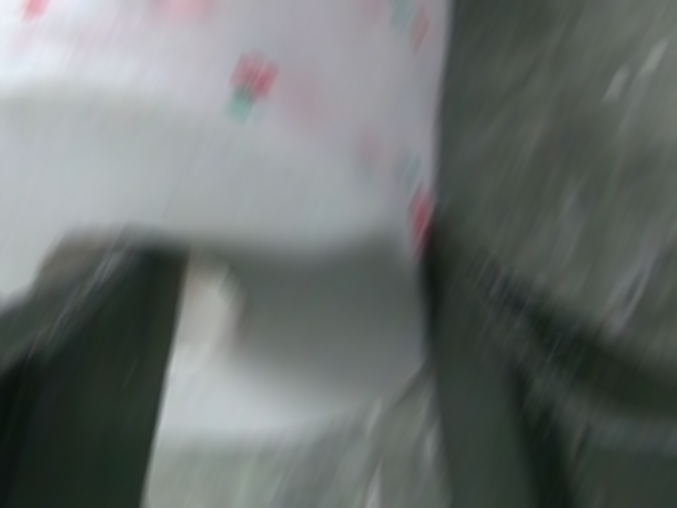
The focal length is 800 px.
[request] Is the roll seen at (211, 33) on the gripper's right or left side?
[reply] Left
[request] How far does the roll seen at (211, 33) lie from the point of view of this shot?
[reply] 117 mm
